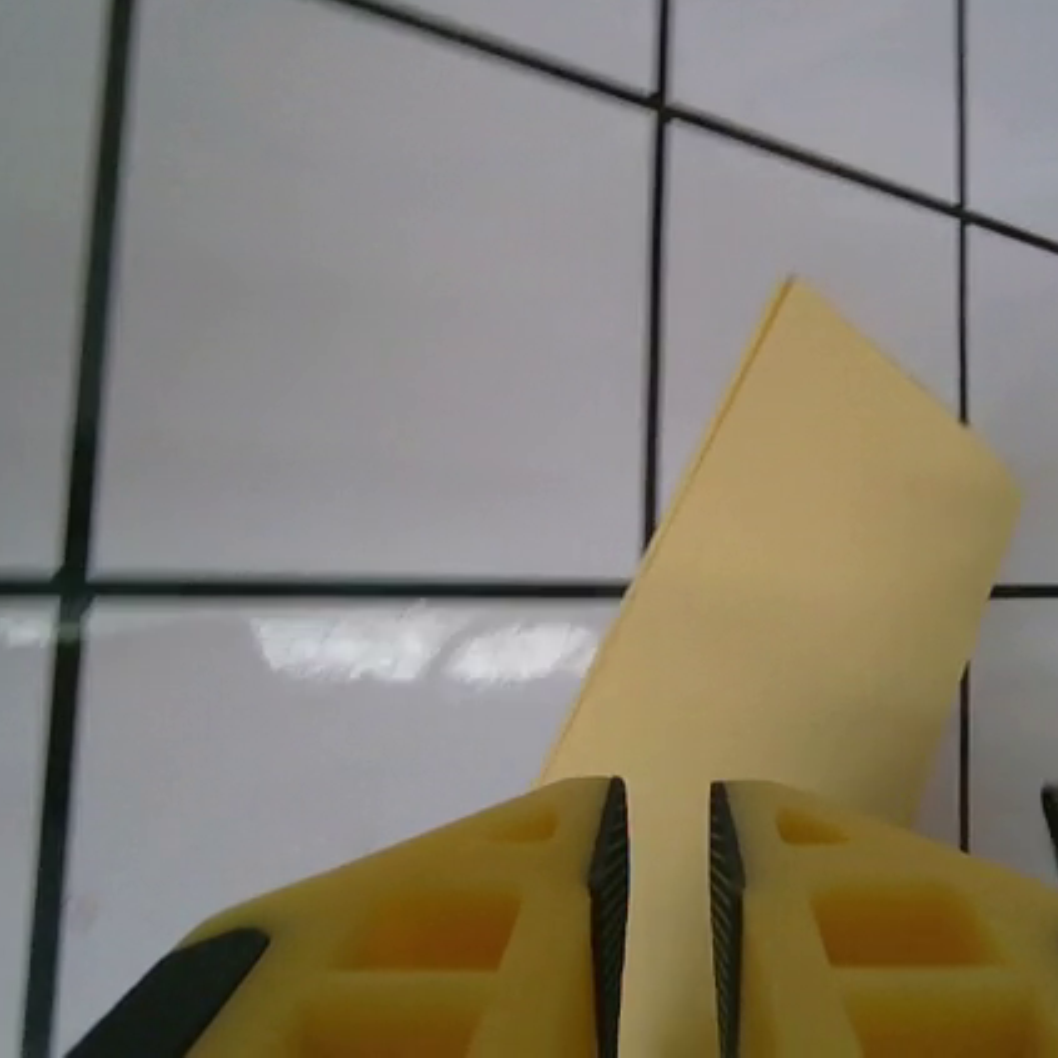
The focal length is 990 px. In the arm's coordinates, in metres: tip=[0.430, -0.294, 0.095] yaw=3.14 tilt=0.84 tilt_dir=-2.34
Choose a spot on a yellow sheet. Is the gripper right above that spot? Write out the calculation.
Yellow sheet: at (791, 639)
Spot straight below the gripper: (347, 718)
Offset right in the image: about 0.098 m
Offset up in the image: about 0.009 m
Image right, in the arm's axes = (cos(yaw), sin(yaw)) = (cos(3.14), sin(3.14)) = (-1.000, 0.002)
Image up, in the arm's axes = (-sin(yaw), cos(yaw)) = (-0.002, -1.000)
Move = offset right * image right + offset up * image up = 0.098 * (-1.000, 0.002) + 0.009 * (-0.002, -1.000) = (-0.098, -0.009) m
New position = tip + move = (0.430, -0.294) + (-0.098, -0.009) = (0.332, -0.303) m
Distance to move = sqrt((-0.098)^2 + (-0.009)^2) = 0.098 m
Lined up (within 0.02 m)? 0.098 >= 0.02, so no
